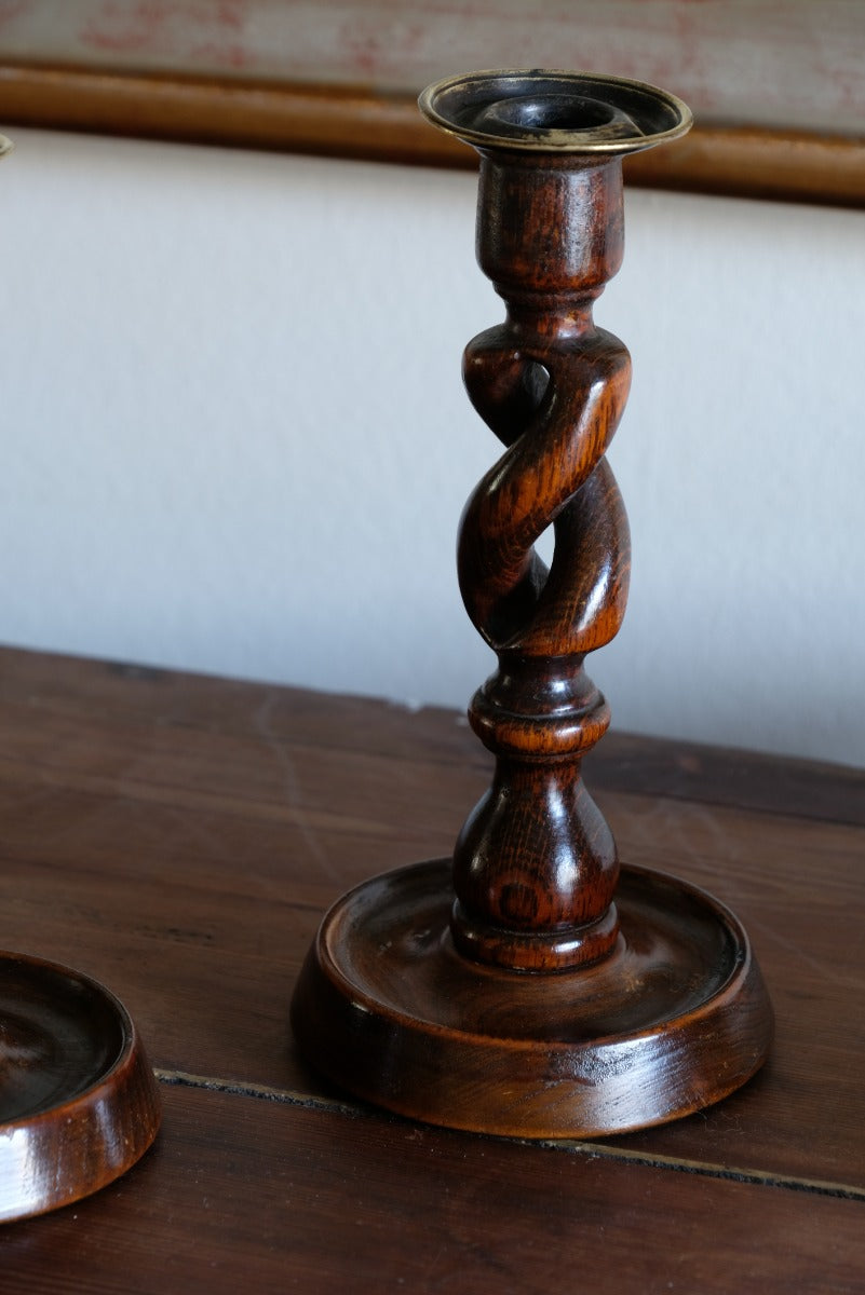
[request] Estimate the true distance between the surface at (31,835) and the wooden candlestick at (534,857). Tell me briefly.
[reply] ~9.2 in
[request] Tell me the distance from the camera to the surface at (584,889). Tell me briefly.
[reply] Approximately 29.1 in.
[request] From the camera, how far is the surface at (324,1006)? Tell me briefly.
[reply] Depth: 29.0 in.
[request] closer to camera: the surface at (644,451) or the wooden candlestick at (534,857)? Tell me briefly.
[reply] The wooden candlestick at (534,857), I think.
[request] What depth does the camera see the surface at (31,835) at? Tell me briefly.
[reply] Around 35.1 in.
